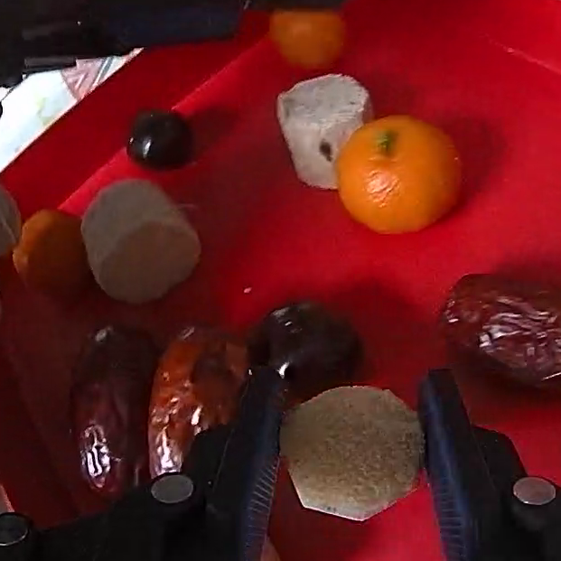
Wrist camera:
From the camera's view, to catch the dark glossy fruit near x=160, y=140 before it topples sideways into the orange near x=396, y=168, put the support on its right or left side?
right
Would it be wrong to deny that the dark glossy fruit near x=160, y=140 is to the left of the orange near x=396, y=168, from the camera's perspective?
yes
